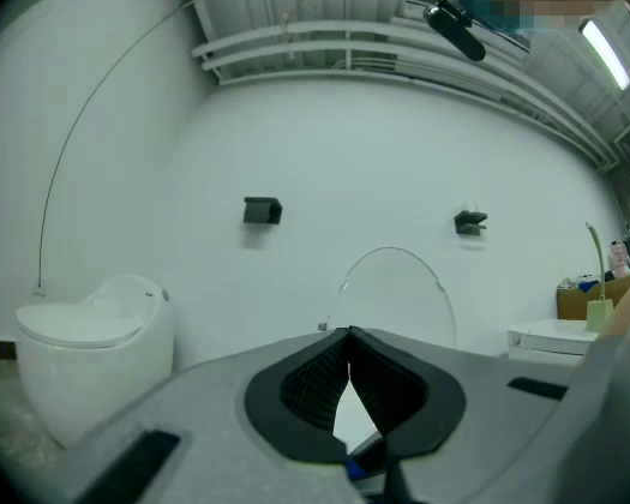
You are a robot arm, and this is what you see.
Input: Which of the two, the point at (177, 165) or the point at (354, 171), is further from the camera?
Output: point at (177, 165)
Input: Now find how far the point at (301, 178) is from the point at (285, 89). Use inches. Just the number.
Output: 42.8
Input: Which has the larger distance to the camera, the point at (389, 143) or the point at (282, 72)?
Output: point at (282, 72)
